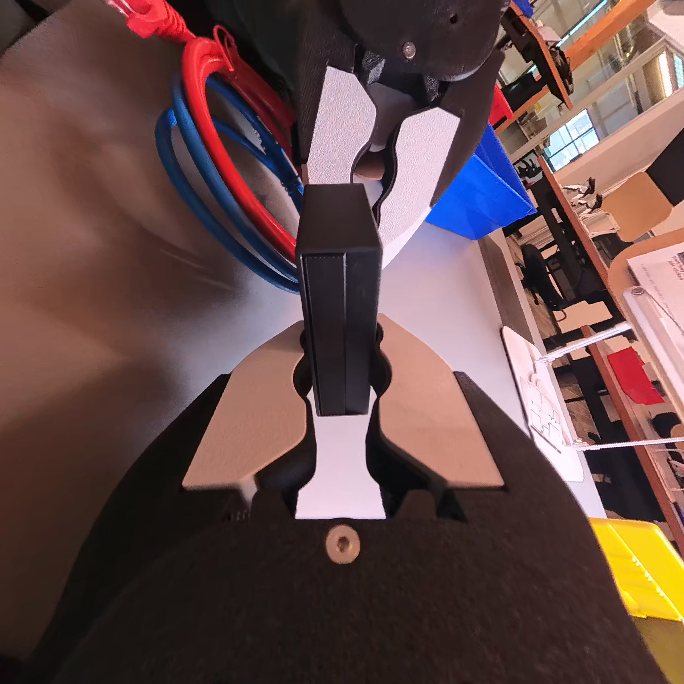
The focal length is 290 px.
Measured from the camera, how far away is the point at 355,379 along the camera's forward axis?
4.42 inches

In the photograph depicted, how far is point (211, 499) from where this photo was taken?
0.198 feet

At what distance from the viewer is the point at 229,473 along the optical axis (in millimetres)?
65

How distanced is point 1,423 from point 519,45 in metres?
3.87

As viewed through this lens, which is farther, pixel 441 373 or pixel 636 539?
pixel 636 539

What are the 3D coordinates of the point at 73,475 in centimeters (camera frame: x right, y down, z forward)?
(-9.6, 4.8, 10.6)

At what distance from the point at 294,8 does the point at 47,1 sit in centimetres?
15.9

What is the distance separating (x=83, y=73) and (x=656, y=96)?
22.416ft

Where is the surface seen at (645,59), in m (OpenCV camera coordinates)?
(4.062, -3.763, 3.848)

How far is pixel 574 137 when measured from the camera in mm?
4516

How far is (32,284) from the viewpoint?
0.386ft

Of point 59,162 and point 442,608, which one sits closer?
point 442,608

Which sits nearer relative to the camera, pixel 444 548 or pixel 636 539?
pixel 444 548

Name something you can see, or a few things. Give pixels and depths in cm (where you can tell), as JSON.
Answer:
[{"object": "blue bin", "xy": [480, 195], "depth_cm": 38.7}, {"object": "yellow bin", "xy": [649, 586], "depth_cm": 24.1}, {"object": "switch", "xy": [339, 285], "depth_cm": 8.3}, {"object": "blue cord", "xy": [191, 195]}, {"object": "white card", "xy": [540, 402], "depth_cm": 42.7}, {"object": "worktop", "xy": [438, 301], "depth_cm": 35.7}]

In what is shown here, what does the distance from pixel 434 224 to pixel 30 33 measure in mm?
418

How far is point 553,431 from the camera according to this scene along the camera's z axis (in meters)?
0.42

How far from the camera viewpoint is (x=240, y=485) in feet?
0.21

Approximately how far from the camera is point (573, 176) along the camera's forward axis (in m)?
4.15
